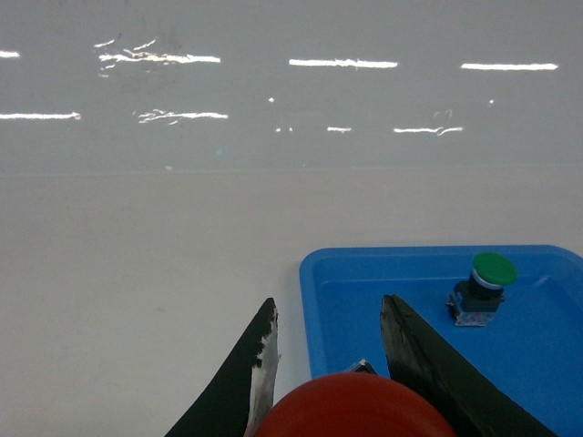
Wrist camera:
(1) Work out how far the spot at [518, 336] is from the camera's viewpoint. Answer in centimetres.
Solution: 36.3 centimeters
(2) How far is the spot at [17, 384] located from the spot at [118, 421]? Answer in centimetres.
Solution: 9.4 centimeters
(3) Can you tell me whether the spot at [118, 421] or the spot at [341, 50] is closer to the camera?
Solution: The spot at [118, 421]
(4) What's the 3D distance the spot at [341, 50] to the spot at [102, 105]? Answer in centimetres.
Solution: 34.8 centimeters
(5) The spot at [306, 424] or the spot at [383, 196]: which one is nearer the camera?
Solution: The spot at [306, 424]
